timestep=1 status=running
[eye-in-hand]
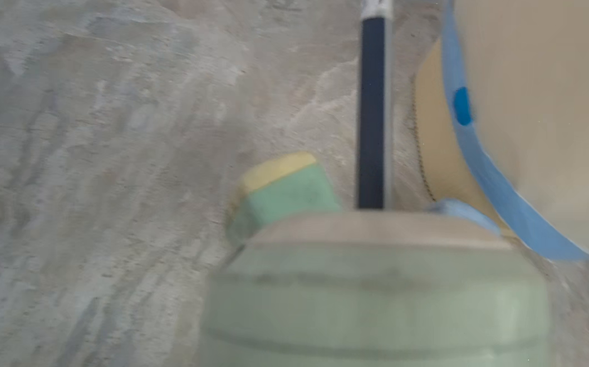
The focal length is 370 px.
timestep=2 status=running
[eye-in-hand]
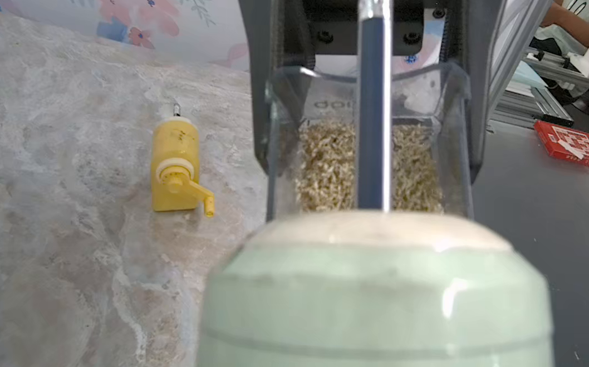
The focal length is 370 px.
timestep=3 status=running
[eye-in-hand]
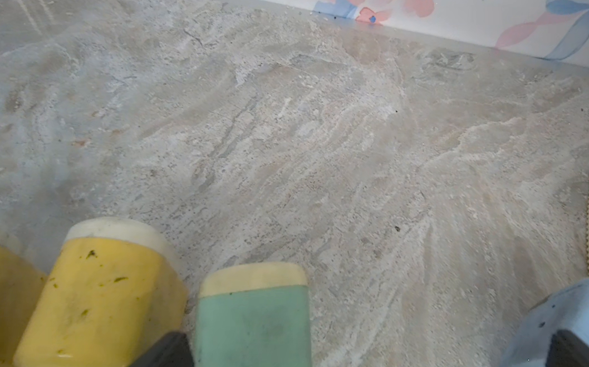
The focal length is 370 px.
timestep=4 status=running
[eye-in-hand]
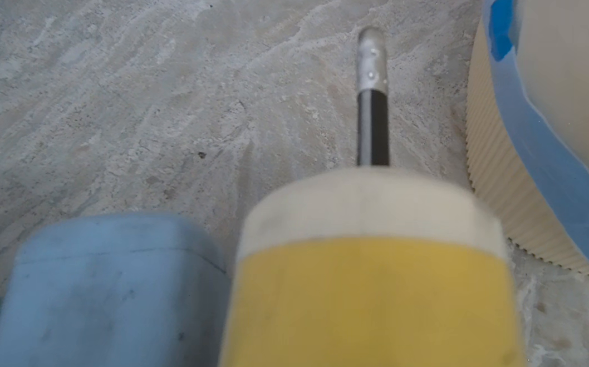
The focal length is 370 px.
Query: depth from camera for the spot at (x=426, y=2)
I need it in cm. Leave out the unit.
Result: 26.7
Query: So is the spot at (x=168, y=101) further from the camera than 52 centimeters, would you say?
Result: no
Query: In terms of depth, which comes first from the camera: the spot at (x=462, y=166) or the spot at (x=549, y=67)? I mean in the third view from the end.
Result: spot at (x=462, y=166)
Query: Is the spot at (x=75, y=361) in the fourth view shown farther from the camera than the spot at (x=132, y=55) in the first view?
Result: no
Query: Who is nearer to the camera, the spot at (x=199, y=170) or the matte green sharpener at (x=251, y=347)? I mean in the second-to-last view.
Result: matte green sharpener at (x=251, y=347)
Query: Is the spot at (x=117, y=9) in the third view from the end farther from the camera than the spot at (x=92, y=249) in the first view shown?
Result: yes
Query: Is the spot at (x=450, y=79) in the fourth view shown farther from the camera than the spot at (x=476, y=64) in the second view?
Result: yes
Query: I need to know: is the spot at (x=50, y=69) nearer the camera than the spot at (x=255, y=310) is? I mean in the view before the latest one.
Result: no
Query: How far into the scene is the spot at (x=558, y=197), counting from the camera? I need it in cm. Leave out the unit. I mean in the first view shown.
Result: 22.7
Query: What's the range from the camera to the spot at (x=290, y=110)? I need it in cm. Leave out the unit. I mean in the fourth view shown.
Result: 24.0
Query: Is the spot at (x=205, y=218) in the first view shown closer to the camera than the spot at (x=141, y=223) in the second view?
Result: yes
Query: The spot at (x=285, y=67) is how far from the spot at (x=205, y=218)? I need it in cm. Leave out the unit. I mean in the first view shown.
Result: 15.0
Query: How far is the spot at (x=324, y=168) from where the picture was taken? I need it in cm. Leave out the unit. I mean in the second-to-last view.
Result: 32.2
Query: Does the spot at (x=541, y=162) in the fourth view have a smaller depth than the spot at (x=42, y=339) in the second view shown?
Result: yes
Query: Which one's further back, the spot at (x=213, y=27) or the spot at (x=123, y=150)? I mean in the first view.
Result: spot at (x=213, y=27)
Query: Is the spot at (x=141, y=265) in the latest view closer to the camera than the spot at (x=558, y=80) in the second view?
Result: yes
